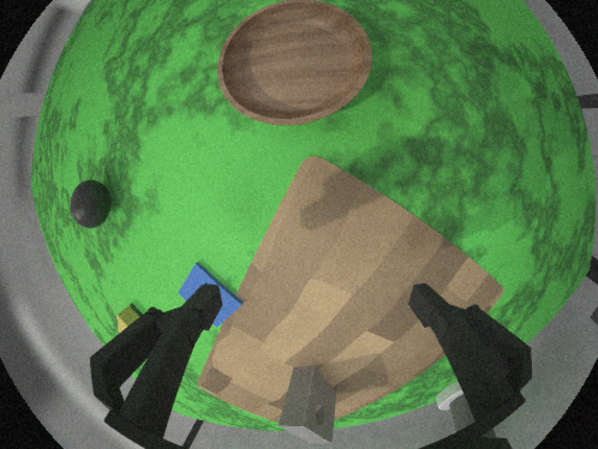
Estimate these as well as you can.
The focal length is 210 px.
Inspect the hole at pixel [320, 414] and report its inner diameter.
28 mm
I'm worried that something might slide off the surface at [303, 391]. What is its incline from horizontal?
90°
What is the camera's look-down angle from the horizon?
70°
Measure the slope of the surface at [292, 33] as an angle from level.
0°
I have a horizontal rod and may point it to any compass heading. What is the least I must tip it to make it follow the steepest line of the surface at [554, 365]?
90°
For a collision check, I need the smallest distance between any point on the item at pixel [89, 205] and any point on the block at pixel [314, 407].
273 mm
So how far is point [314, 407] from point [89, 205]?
306 mm
